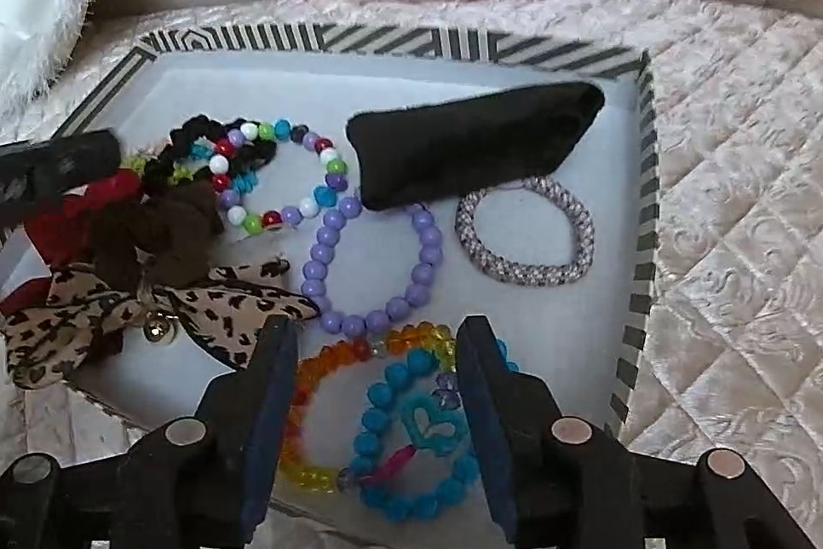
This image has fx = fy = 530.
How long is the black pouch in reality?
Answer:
around 10.0 cm
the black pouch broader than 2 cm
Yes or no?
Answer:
yes
